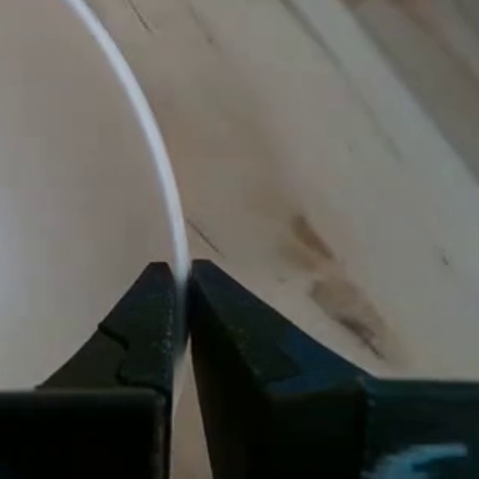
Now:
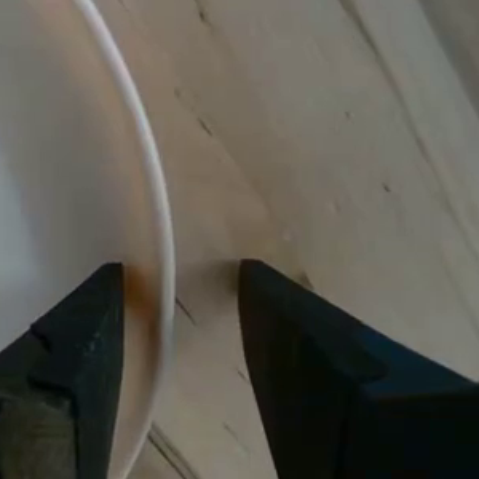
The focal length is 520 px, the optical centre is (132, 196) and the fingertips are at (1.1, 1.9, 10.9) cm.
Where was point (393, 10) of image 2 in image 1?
[336, 25]
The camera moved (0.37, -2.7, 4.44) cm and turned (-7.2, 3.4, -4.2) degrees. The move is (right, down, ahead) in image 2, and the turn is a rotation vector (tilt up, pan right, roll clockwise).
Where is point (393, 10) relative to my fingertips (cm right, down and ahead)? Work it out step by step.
In image 1: (336, 25)
Lens distortion: small
Corrected for the turn = (336, 25) rotated by (7.2, -3.4, 4.2) degrees = (325, -31)
Disparity in x = 325 − 393 = -68 px
Pixels from centre = 325 − 132 = 193 px
Depth = (focal length × move right − pixels from centre × move ahead) / disparity = (520 × 0.37 − 193 × 4.44) / (-68) = (192.4 − 856.92) / (-68) = -664.52 / (-68) = 9.8 cm
Right of the camera = (x − centre x) × depth / focal length = (393 − 132) × 9.8 / 520 = 4.9 cm
Down from the camera = (y − centre y) × depth / focal length = (10 − 196) × 9.8 / 520 = -3.5 cm
Offset = (right, down, depth) − fingertips = (4.9, -3.5, 9.8) − (1.1, 1.9, 10.9) = (3.8, -5.4, -1.1) cm
Between the fingers? no
